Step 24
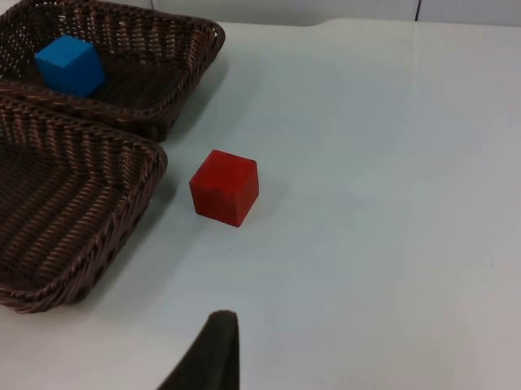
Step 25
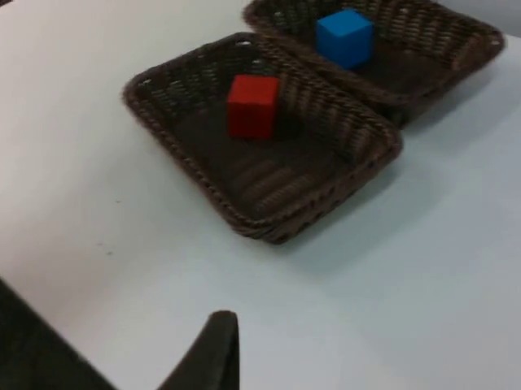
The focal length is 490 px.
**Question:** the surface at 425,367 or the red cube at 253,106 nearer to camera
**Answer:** the surface at 425,367

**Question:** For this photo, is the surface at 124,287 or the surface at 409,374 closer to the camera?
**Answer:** the surface at 409,374

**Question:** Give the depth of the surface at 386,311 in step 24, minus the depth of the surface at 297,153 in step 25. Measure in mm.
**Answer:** -128 millimeters

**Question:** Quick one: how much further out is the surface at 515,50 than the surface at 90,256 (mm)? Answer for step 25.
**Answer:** 173 millimeters

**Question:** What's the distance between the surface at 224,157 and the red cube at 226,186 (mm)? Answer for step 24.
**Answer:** 40 millimeters

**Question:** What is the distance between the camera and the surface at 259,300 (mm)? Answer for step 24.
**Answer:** 435 millimeters

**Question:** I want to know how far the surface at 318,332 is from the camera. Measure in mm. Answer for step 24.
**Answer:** 414 millimeters

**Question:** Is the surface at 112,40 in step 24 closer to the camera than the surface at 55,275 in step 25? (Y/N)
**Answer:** N

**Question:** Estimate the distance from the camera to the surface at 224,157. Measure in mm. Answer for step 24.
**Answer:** 484 millimeters

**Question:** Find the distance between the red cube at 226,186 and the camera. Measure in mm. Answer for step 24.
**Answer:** 459 millimeters

